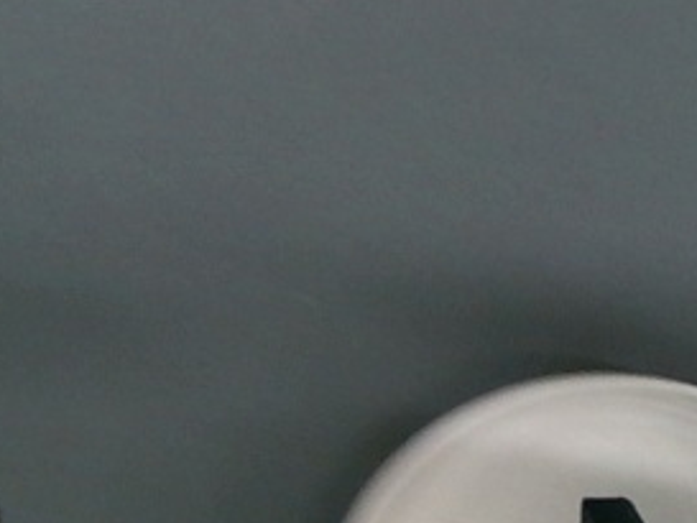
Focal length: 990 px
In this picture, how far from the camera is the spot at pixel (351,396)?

37.3cm from the camera.

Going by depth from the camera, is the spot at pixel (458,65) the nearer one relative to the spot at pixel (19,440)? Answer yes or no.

yes

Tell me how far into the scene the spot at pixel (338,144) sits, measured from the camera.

About 34.4cm from the camera.

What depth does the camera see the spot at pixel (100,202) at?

Close to 35.8cm.

